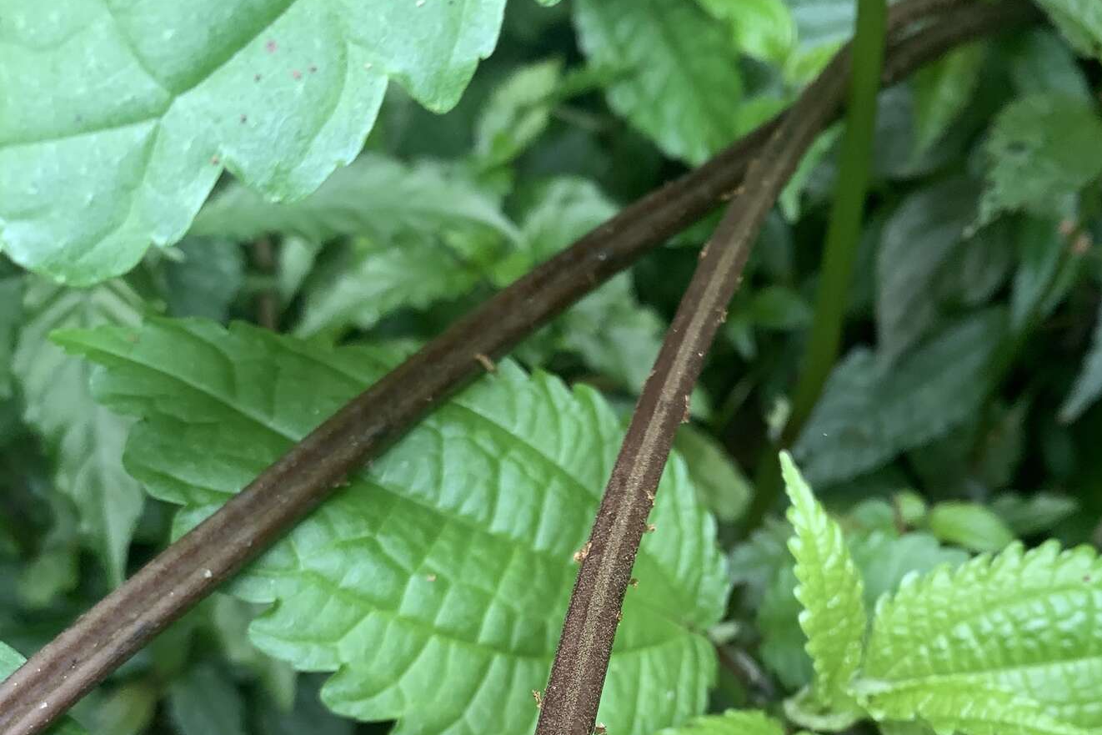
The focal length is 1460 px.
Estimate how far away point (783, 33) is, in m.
0.251
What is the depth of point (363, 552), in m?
0.176
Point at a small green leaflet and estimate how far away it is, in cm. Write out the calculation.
Position in the image: (423, 541)
Endpoints: (70, 342), (705, 695)
Apparent size = √((705 − 70)² + (695 − 342)²) = 727 px
Actual size ≈ 9.0 cm
Depth = focal length × actual size / apparent size = 1460 × 9.0 / 727 = 18.1 cm
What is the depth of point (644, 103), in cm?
26.6
